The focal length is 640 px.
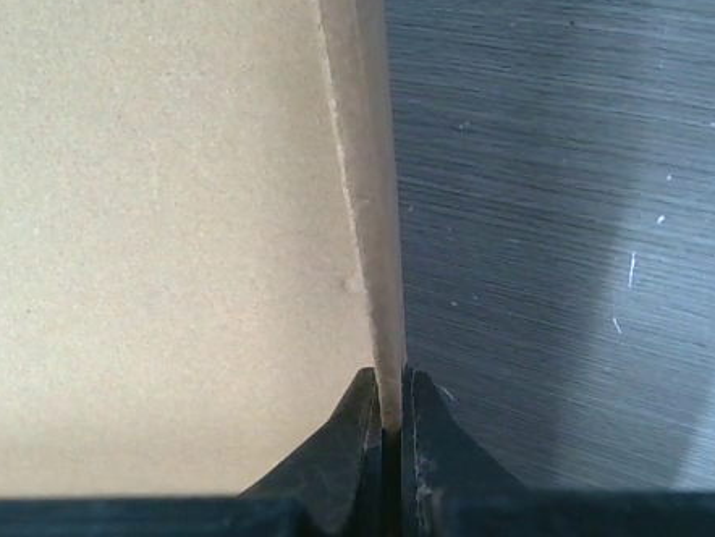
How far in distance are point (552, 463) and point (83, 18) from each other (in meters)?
0.28

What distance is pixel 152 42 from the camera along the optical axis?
0.438 ft

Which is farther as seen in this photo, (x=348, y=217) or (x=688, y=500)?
(x=348, y=217)

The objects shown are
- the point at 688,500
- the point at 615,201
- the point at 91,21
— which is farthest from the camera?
the point at 615,201

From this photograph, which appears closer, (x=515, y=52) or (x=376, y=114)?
(x=376, y=114)

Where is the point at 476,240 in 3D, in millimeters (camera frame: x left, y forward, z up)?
(-56, 297, 13)

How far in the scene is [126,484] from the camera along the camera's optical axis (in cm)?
20.5

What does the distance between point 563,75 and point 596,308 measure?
0.10m

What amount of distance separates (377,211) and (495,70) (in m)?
0.16

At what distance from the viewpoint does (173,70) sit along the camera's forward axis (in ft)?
0.45

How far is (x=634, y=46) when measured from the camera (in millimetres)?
243

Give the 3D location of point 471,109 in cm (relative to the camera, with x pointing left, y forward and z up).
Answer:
(-5.1, 28.1, 7.0)

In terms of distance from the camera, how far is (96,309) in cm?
16.9

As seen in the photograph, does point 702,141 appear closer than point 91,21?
No

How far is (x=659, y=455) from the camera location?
0.933ft

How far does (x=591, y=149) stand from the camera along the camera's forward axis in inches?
10.30

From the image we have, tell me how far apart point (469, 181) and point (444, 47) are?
0.194ft

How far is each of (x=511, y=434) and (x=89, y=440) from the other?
0.672 feet

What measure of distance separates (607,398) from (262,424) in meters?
0.18

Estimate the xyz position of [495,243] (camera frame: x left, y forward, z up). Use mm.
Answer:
(-65, 293, 12)

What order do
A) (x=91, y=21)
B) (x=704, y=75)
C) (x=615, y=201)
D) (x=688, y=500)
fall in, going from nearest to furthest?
1. (x=688, y=500)
2. (x=91, y=21)
3. (x=704, y=75)
4. (x=615, y=201)

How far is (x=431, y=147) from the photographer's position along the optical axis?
0.967 feet

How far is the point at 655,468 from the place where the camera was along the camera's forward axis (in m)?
0.29
